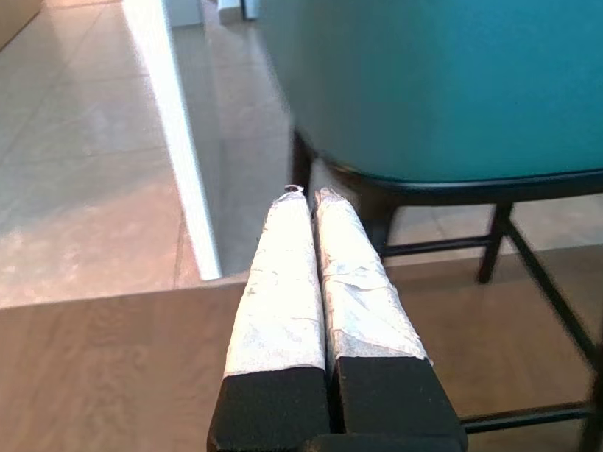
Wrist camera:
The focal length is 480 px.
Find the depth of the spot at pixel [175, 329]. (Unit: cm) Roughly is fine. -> about 92 cm
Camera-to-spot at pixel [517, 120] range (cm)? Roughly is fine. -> about 30 cm
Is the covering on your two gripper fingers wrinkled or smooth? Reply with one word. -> Wrinkled
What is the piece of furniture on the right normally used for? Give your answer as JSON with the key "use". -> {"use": "sitting"}
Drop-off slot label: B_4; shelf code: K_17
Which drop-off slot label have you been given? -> The drop-off slot label is B_4.
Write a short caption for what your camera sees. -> Gripper beside a teal seat indoors
